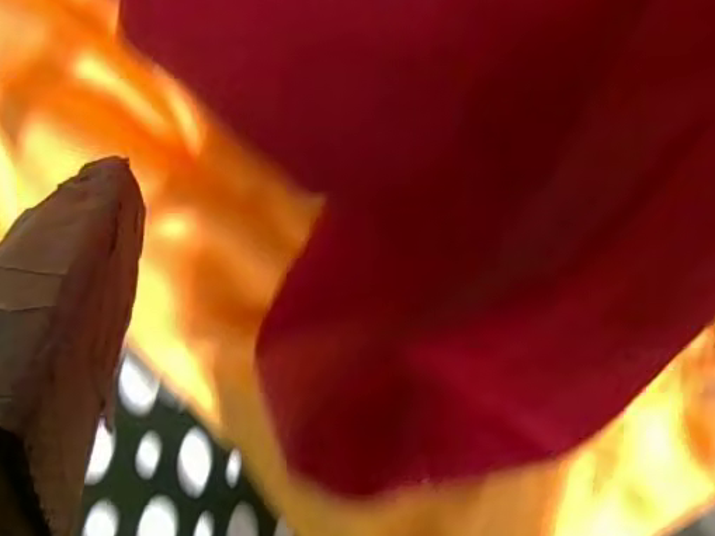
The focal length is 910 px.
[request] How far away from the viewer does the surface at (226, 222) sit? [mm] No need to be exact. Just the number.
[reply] 172
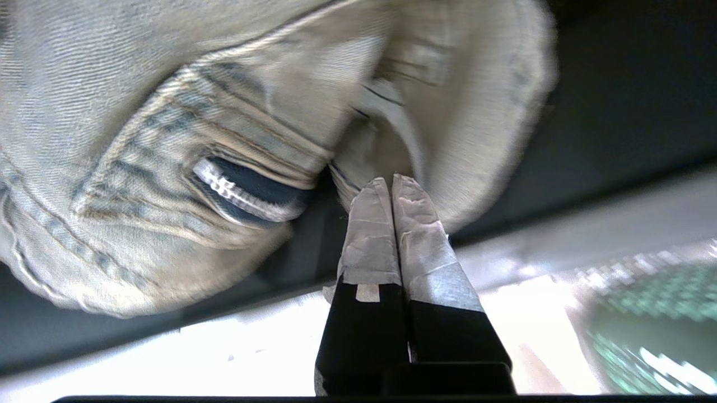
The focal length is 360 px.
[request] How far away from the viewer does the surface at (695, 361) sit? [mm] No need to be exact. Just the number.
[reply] 314
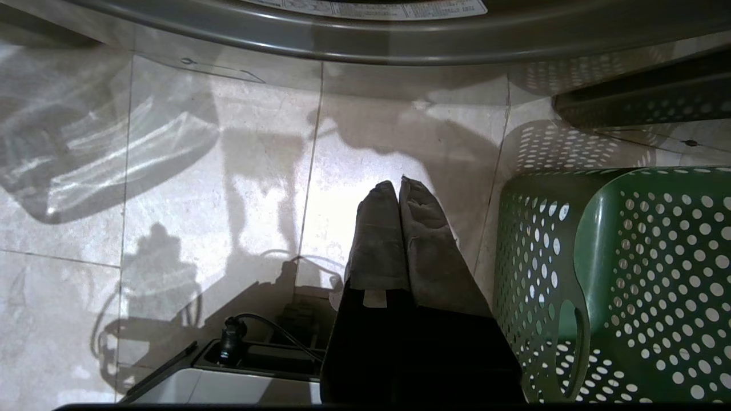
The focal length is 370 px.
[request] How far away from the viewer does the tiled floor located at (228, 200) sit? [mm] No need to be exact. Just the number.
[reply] 683
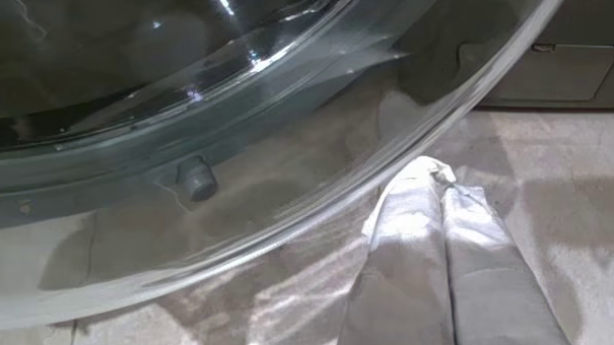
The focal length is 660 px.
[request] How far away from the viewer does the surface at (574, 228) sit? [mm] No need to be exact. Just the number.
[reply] 738
